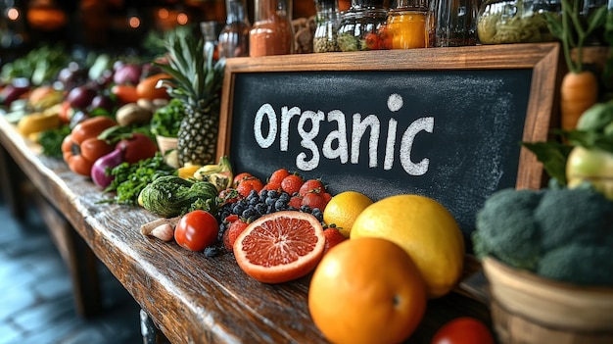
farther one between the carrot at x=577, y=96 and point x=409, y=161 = point x=409, y=161
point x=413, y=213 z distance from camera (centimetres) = 65.4
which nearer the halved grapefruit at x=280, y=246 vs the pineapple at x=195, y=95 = halved grapefruit
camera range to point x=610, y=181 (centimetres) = 54.2
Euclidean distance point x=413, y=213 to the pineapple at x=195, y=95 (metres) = 0.576
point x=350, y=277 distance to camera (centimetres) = 57.0
